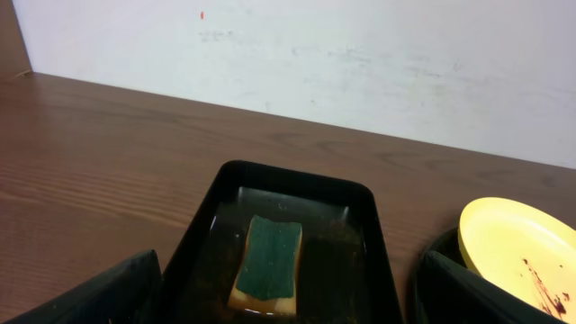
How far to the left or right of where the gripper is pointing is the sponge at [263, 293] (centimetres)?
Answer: Left 2.3 centimetres.
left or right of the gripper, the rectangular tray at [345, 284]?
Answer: Right.
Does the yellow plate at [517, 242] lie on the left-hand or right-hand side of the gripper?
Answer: Right.
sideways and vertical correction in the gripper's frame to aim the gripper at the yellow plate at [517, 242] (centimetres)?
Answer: Right 27.6 centimetres, then down 17.0 centimetres.
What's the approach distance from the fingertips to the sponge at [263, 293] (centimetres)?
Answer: 10.5 centimetres.
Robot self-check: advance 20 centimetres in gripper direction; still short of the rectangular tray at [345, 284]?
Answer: No.
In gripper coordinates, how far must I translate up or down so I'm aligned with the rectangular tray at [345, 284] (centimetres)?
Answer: Down 15.9 centimetres.
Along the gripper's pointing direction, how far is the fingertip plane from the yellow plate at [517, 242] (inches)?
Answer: 8.0 inches.
